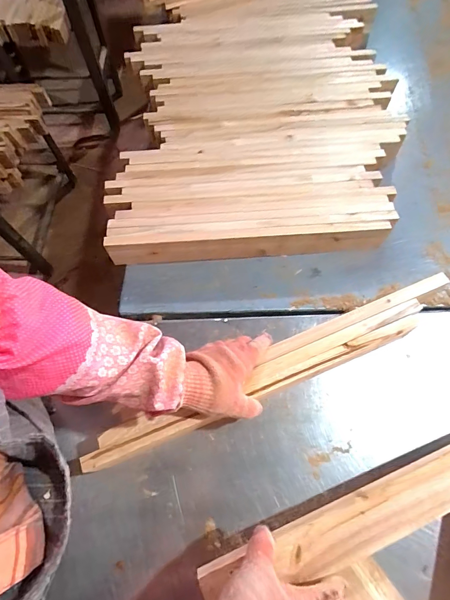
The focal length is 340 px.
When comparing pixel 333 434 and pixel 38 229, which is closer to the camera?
pixel 333 434

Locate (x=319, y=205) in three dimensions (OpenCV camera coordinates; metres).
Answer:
(0.167, -0.167, 0.607)

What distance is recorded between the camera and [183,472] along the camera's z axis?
1.575ft

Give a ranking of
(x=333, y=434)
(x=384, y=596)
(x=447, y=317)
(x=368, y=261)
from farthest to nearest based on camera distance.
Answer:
(x=368, y=261)
(x=447, y=317)
(x=333, y=434)
(x=384, y=596)

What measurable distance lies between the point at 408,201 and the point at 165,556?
0.712m

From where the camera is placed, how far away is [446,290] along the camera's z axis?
0.590 m

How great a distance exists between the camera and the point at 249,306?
591 millimetres

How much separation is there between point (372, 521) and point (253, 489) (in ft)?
0.485

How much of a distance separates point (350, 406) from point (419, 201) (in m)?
0.433

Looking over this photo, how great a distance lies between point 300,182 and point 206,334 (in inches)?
13.04

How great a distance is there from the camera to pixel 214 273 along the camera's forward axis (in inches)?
24.48

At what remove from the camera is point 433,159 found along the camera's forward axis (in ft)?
2.377

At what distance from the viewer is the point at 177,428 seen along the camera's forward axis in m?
0.447

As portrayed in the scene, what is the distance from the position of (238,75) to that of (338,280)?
0.537 m

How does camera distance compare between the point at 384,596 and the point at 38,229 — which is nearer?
the point at 384,596

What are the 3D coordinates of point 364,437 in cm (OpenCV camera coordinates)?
(20.1, 19.8, 49.4)

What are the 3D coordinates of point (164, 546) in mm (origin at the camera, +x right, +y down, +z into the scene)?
(-78, 320, 446)

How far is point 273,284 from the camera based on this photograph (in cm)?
60.1

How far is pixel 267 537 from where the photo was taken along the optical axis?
37.1 cm

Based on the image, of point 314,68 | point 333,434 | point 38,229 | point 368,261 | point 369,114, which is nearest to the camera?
point 333,434

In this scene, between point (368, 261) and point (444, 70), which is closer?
point (368, 261)

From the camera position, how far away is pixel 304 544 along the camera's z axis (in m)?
0.388

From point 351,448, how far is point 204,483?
0.698 ft
